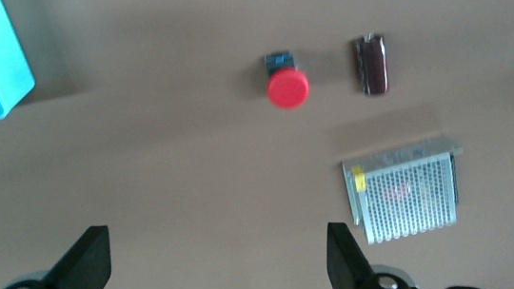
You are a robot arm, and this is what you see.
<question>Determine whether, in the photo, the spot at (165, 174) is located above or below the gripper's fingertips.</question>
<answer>above</answer>
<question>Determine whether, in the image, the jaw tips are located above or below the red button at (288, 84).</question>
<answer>below</answer>
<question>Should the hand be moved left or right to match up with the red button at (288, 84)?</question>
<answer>right</answer>
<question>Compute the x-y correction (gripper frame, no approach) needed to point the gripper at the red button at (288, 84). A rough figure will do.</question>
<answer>right 0.05 metres; up 0.06 metres</answer>
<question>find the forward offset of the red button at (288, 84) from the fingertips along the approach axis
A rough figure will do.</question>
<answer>0.18 metres</answer>
